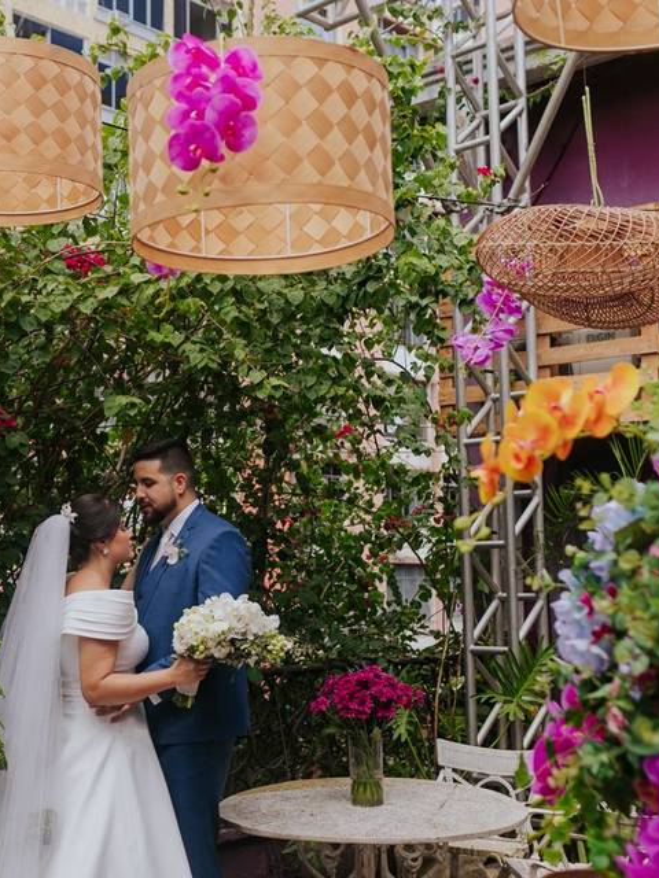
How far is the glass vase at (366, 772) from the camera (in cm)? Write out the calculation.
Opposite edges: (363, 729), (370, 807)
Actual size ~ 26.2 cm
Size in the image = sqrt((370 - 363)**2 + (807 - 729)**2) = 78 px
Focal length ~ 1090 px
Distance from the camera = focal length * actual size / size in the image = 1090 * 26.2 / 78 = 366.1 cm
